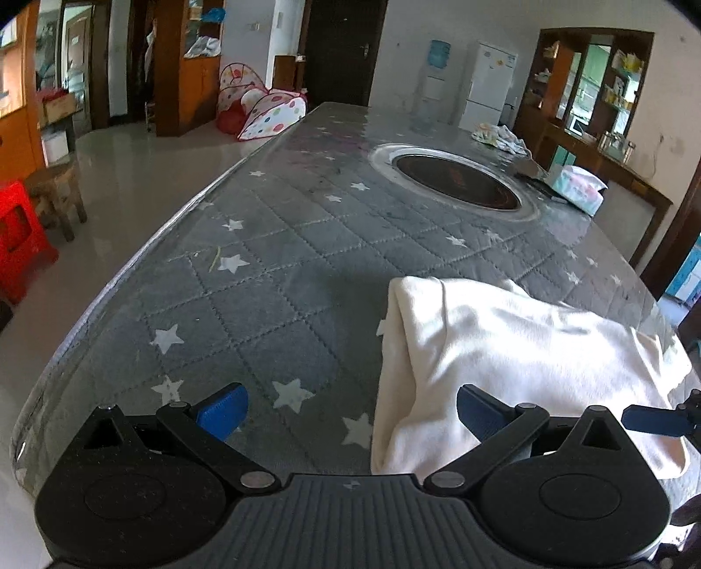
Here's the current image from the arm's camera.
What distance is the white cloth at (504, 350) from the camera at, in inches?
Its depth is about 7.9 in.
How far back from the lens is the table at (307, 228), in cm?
Approximately 31.0 cm.
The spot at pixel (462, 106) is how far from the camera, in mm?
Around 3292 mm.
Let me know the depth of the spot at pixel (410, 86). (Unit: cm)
It's 346.7 cm away.
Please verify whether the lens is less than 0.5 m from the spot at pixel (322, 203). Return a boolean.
true
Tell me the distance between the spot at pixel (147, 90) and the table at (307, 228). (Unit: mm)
Around 3979 mm, point to point.
